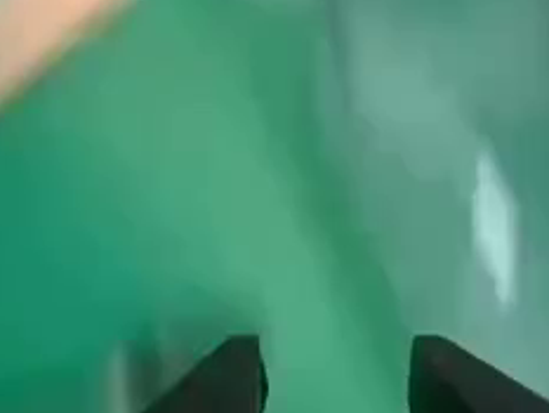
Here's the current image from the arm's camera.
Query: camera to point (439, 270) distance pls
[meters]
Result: 0.338 metres.
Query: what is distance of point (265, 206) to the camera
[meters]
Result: 0.334 metres.
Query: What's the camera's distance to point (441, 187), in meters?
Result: 0.343 metres.
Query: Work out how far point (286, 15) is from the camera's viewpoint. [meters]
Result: 0.346 metres.
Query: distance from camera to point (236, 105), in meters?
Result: 0.339 metres.
